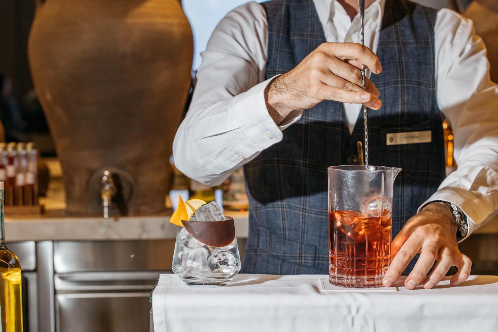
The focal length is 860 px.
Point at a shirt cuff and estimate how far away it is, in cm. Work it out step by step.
Pixel: (464, 204)
Endpoints: (436, 191), (486, 218)
Apparent size = sqrt((486 - 436)^2 + (218 - 191)^2) = 57 px
Actual size ≈ 8.9 cm
Distance from the camera = focal length * actual size / apparent size = 860 * 8.9 / 57 = 134.3 cm
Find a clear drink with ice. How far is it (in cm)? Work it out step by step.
Pixel: (360, 224)
Endpoints: (356, 286), (363, 166)
Apparent size = sqrt((363 - 356)^2 + (286 - 166)^2) = 120 px
Actual size ≈ 15.3 cm
Distance from the camera = focal length * actual size / apparent size = 860 * 15.3 / 120 = 109.7 cm
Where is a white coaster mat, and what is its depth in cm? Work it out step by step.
Pixel: (340, 288)
Endpoints: (322, 285), (396, 290)
Apparent size = sqrt((396 - 322)^2 + (290 - 285)^2) = 74 px
Actual size ≈ 9.5 cm
Distance from the camera = focal length * actual size / apparent size = 860 * 9.5 / 74 = 110.4 cm
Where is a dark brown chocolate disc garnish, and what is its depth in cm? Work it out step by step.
Pixel: (212, 232)
Endpoints: (183, 226), (234, 233)
Apparent size = sqrt((234 - 183)^2 + (233 - 226)^2) = 51 px
Actual size ≈ 6.5 cm
Distance from the camera = focal length * actual size / apparent size = 860 * 6.5 / 51 = 109.6 cm
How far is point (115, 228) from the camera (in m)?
1.985
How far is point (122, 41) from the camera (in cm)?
197.1
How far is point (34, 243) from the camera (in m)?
1.981
